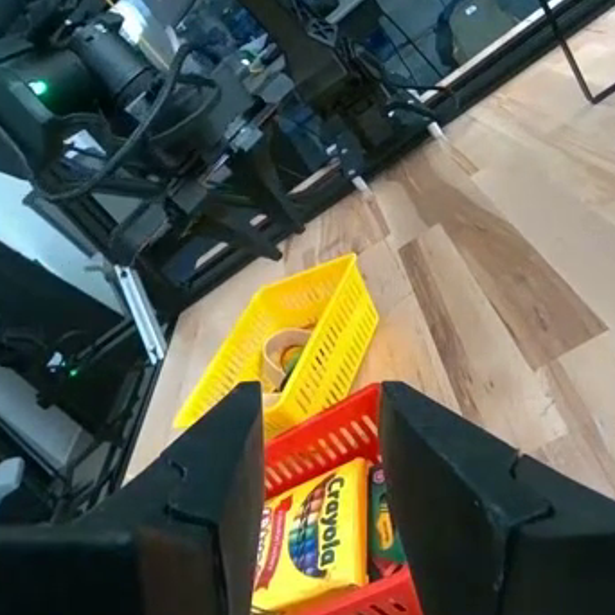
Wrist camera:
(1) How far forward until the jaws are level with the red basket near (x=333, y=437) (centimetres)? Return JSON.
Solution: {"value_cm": 16.9}
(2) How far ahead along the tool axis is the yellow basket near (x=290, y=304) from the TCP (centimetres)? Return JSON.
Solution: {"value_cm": 36.9}
